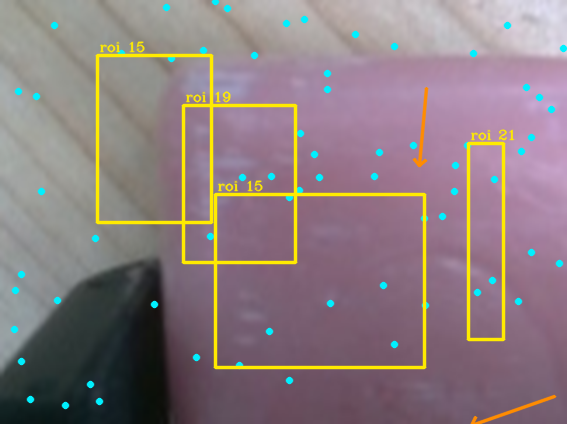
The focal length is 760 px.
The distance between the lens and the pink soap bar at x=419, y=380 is 0.063 metres.
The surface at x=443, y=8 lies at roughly 0.091 metres from the camera.
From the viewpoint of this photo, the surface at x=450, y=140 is 0.060 metres away.
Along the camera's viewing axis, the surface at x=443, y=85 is 0.061 metres out.
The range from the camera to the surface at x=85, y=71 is 0.096 metres.
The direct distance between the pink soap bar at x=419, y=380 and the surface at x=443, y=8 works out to 0.048 metres.
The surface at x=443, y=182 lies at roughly 0.060 metres from the camera.
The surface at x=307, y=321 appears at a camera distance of 0.063 metres.
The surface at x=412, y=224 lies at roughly 0.061 metres from the camera.
